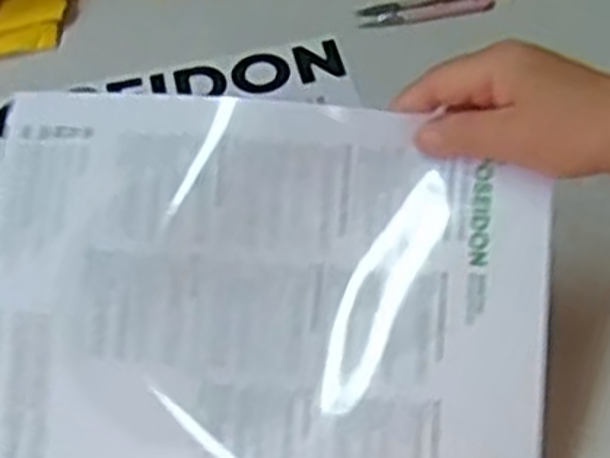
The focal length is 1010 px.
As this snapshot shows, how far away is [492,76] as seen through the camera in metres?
0.455

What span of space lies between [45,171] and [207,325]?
116 mm

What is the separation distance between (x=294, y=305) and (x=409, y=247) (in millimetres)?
63

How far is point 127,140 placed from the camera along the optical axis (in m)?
0.508

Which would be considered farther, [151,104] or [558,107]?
[151,104]

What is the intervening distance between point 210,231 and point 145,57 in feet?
0.890

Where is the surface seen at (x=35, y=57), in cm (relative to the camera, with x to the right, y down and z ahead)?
(-19.6, -12.5, 73.5)

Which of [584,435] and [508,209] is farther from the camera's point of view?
[584,435]

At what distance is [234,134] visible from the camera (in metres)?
0.490

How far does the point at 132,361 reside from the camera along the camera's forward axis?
50.2cm

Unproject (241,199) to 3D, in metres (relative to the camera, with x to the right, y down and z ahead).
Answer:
(-0.031, -0.015, 0.491)

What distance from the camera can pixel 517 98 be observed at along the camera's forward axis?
452 mm

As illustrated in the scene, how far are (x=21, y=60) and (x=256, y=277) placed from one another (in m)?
0.334

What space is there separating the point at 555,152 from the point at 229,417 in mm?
198

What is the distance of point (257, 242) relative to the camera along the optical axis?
0.494 meters

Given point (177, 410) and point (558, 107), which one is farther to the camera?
point (177, 410)

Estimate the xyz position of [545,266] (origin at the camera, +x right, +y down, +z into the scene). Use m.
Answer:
(0.112, 0.017, 0.470)

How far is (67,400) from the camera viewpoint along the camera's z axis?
51.2cm

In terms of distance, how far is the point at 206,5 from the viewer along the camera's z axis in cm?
74.0

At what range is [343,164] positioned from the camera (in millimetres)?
491

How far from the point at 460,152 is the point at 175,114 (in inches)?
5.61
